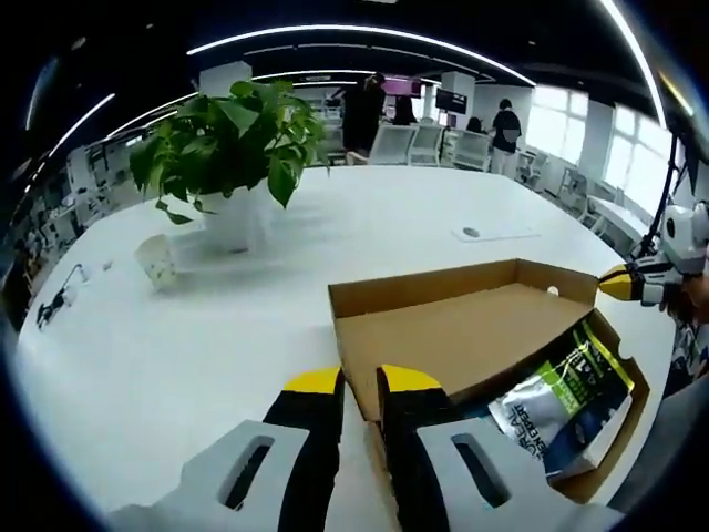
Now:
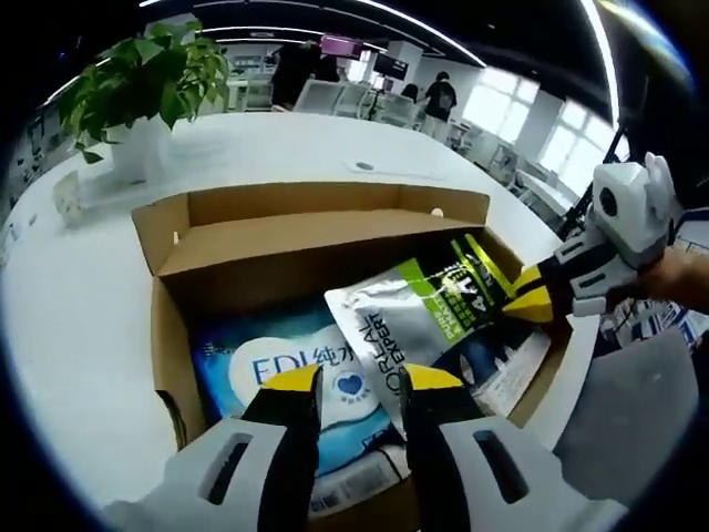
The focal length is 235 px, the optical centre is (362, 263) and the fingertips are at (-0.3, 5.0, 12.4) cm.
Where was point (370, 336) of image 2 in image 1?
[515, 421]
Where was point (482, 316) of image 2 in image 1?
[592, 390]
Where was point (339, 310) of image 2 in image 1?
[494, 406]
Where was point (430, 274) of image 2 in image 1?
[556, 364]
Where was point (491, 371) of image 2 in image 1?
[596, 431]
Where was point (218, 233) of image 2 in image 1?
[369, 328]
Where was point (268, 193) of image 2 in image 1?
[407, 284]
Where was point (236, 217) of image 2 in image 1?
[378, 309]
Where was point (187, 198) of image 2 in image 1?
[329, 289]
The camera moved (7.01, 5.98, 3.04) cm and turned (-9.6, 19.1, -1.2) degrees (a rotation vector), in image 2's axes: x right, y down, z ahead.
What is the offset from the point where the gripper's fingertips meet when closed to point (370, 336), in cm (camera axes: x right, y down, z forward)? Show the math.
Match in image 1: (515, 421)
Lens distortion: too large to triangulate
Depth by eye ≈ 15.3 cm
Right of the camera = (x − centre x) × depth ÷ focal length = (370 − 362) × 15.3 ÷ 235 = 0.5 cm
Down from the camera = (y − centre y) × depth ÷ focal length = (336 − 263) × 15.3 ÷ 235 = 4.8 cm
From the fingertips = (right, down, depth) − fingertips = (0.5, 4.8, 15.3) − (-0.3, 5.0, 12.4) = (0.8, -0.2, 2.9) cm
Would the fingertips close on that exact spot? no
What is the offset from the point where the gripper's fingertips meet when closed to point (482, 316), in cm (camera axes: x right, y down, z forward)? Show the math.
Match in image 1: (592, 390)
Lens distortion: too large to triangulate
Depth by eye ≈ 16.8 cm
Right of the camera ≈ 9.6 cm
Down from the camera ≈ 4.2 cm
From the fingertips = (right, down, depth) − fingertips = (9.6, 4.2, 16.8) − (-0.3, 5.0, 12.4) = (9.9, -0.8, 4.4) cm
Would the fingertips close on that exact spot? no
